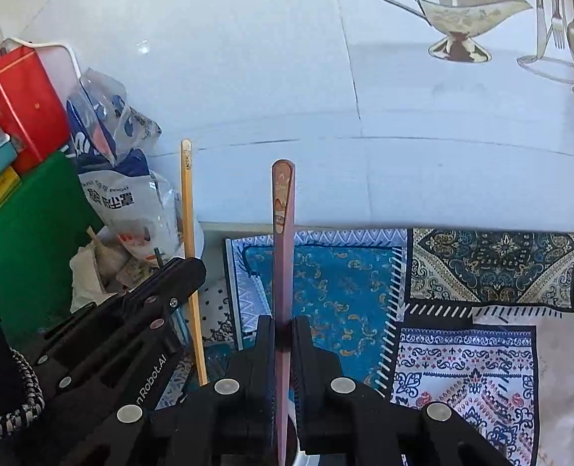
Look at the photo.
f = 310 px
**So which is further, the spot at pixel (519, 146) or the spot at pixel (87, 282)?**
The spot at pixel (87, 282).

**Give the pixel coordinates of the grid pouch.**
I can't tell, because I don't see any grid pouch.

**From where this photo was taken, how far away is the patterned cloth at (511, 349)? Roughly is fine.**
Around 260 millimetres.

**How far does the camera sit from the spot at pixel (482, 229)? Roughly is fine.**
Around 317 millimetres.

